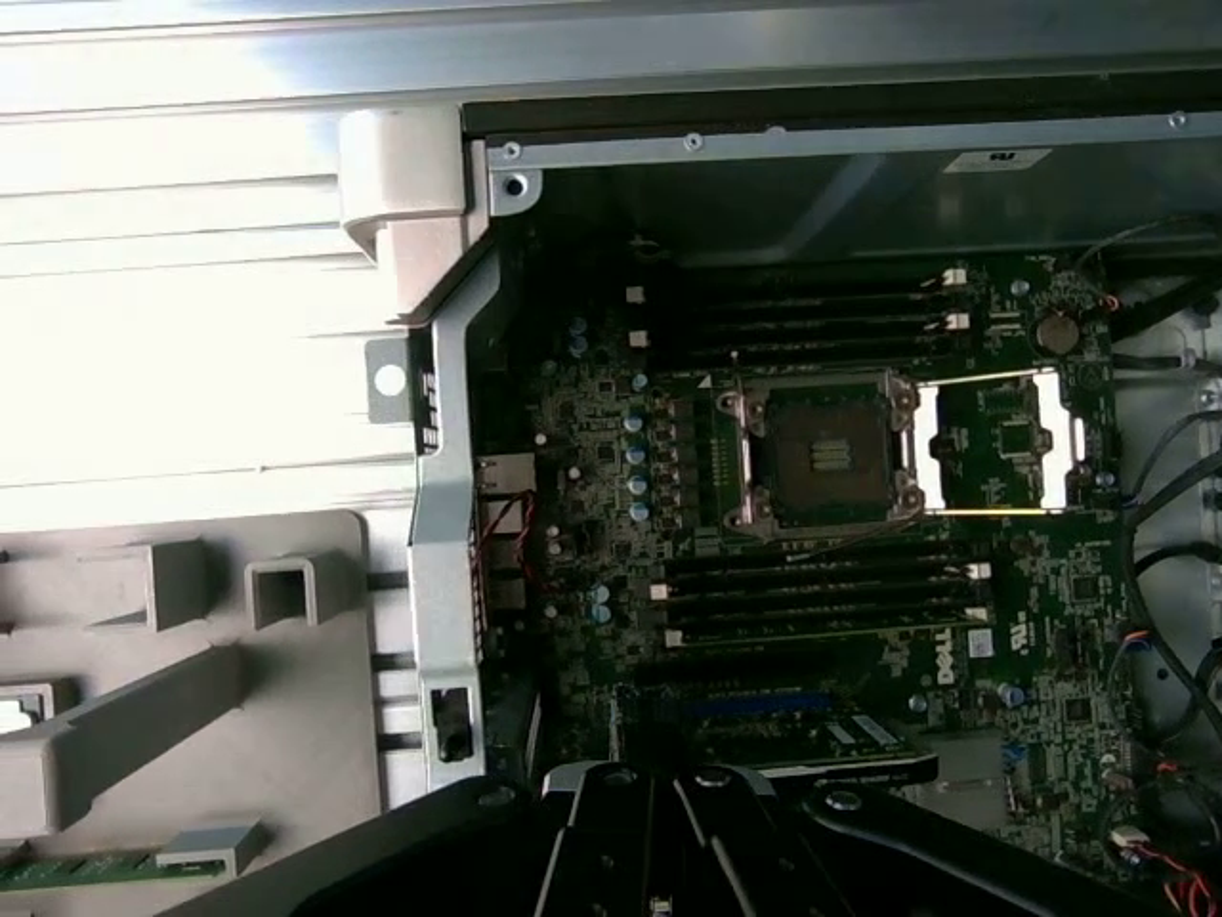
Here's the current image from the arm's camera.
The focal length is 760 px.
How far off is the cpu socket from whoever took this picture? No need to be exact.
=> 36 cm.
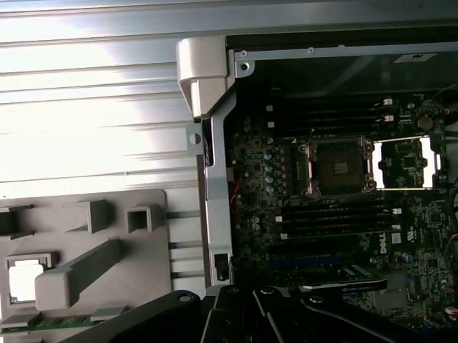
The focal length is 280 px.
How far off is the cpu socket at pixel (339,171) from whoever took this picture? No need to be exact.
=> 36 cm.
